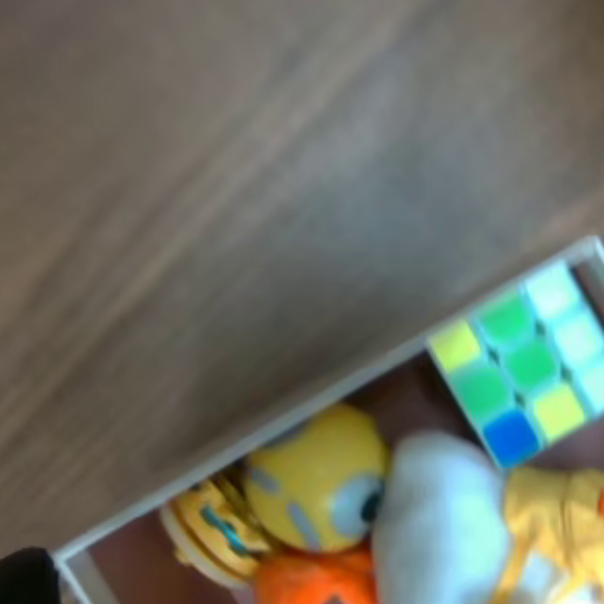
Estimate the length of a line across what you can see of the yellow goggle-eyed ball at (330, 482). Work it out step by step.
Real span ≈ 5.2 cm
Edge pixels: (261, 523), (386, 450)
Span in pixels = √((386 - 261)² + (523 - 450)²) = 145 px
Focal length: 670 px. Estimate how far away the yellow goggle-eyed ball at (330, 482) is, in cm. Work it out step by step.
Distance from the camera = focal length × real span / span in pixels = 670 × 5.2 / 145 = 24.0 cm
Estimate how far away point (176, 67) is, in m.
0.281
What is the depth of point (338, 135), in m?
0.284
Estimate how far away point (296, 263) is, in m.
0.288
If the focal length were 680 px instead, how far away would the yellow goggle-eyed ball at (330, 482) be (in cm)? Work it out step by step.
Distance from the camera = focal length × real span / span in pixels = 680 × 5.2 / 145 = 24.4 cm
